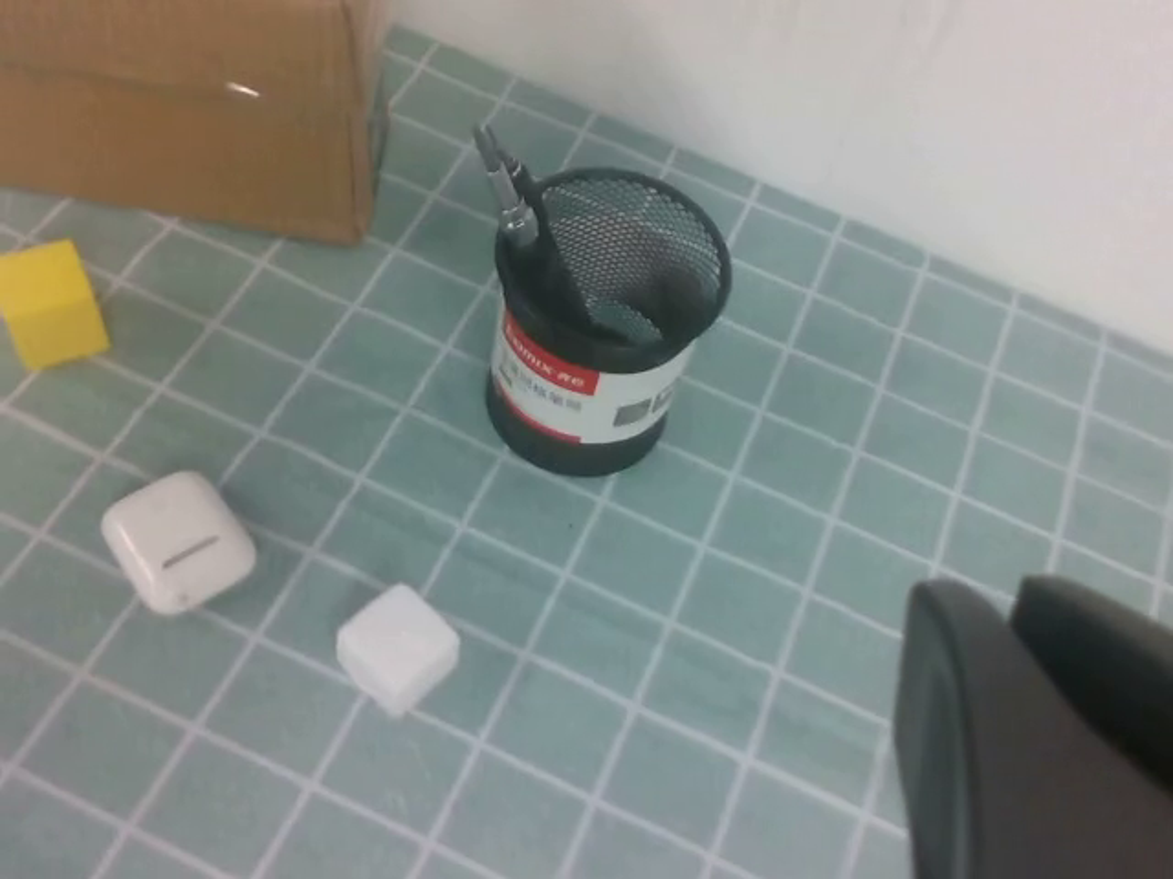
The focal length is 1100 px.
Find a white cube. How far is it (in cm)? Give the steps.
Position in the image: (398, 645)
Opposite edges: (358, 687), (436, 609)
Apparent span = sqrt((436 - 358)**2 + (687 - 609)**2) = 110 px
True span ~ 4.4 cm
Depth = focal length * true span / apparent span = 1100 * 4.4 / 110 = 44.0 cm
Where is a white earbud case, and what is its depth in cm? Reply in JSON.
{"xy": [176, 539], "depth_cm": 44.8}
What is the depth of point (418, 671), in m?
0.443
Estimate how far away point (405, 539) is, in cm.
50.8
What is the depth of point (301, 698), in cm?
45.4
